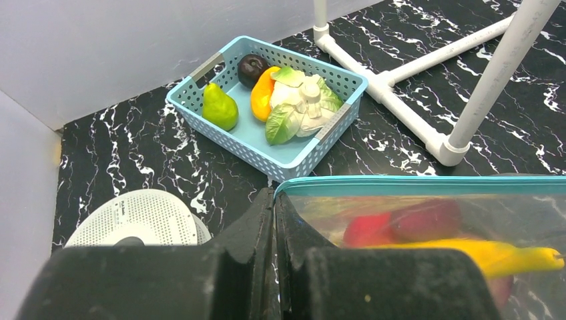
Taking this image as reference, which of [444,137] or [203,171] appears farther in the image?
[203,171]

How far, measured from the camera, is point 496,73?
293 mm

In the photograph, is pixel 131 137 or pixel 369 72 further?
pixel 131 137

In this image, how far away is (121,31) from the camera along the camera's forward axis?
0.562 meters

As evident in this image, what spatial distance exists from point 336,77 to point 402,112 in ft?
0.413

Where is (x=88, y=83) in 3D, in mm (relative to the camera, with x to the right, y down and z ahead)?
(-406, -171, 612)

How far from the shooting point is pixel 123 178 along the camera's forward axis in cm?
53.6

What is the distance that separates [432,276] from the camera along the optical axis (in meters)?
0.031

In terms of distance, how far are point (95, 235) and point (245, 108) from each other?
0.334 m

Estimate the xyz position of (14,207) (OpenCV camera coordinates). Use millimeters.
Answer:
(-441, 75, 476)

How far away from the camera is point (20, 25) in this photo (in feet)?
1.639

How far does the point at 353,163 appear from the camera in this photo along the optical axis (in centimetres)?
47.0

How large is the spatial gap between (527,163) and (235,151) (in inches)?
17.53

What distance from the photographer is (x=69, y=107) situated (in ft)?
2.081

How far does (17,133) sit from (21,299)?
1.053 feet

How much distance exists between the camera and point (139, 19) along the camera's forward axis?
0.558 m

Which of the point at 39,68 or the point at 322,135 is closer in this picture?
the point at 322,135

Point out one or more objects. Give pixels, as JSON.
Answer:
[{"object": "teal zipper", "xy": [427, 185]}]
